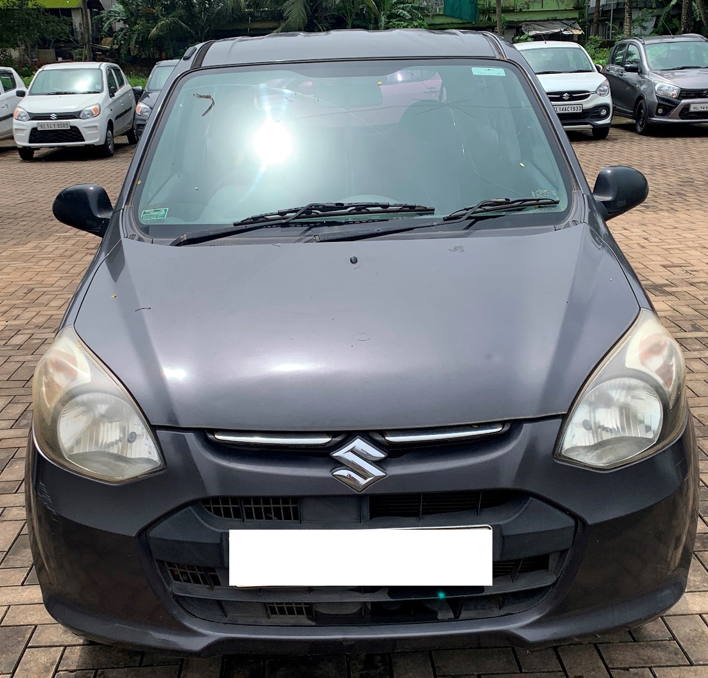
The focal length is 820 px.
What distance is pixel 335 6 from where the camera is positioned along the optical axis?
32.9 m

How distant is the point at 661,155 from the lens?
1225 cm

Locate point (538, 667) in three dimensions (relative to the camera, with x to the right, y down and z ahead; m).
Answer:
(0.50, 0.88, 2.21)

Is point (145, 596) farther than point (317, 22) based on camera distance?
No

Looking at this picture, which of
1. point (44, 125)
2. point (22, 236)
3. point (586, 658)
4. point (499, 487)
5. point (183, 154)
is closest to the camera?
point (499, 487)

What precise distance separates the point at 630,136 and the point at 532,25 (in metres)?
25.7

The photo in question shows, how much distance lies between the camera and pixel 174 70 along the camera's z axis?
3.32 meters

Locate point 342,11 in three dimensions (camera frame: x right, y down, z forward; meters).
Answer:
(-0.46, -13.45, 33.62)

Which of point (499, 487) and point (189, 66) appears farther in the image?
point (189, 66)

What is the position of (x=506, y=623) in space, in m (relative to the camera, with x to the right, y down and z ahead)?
(0.34, 0.63, 1.80)

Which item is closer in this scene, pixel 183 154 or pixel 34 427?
pixel 34 427

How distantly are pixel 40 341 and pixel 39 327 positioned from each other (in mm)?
338

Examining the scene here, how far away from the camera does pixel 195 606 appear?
1849mm

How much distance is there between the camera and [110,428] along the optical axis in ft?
6.15

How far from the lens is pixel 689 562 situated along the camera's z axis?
2.02 m

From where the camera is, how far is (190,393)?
186 centimetres

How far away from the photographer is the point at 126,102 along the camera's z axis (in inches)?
632

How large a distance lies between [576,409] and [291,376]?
2.12 ft

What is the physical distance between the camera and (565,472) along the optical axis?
5.86ft

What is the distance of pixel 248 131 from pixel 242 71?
1.08 ft

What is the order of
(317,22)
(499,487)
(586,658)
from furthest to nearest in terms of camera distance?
1. (317,22)
2. (586,658)
3. (499,487)

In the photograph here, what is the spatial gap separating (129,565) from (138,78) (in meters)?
35.8

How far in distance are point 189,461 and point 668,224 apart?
7.13 metres
